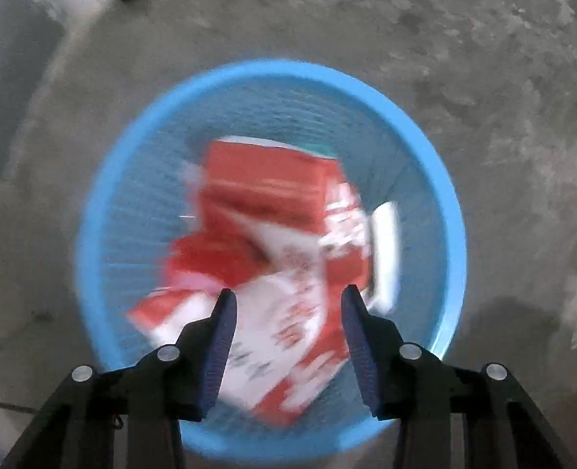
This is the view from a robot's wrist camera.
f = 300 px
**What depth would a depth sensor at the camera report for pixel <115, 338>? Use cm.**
19.2 cm from the camera.

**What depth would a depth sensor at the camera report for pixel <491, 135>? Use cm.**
32.2 cm from the camera.

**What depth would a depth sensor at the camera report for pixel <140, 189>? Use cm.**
22.1 cm from the camera.

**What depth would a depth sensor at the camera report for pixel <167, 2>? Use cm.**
51.9 cm from the camera.

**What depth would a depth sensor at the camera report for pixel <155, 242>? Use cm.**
24.5 cm from the camera.

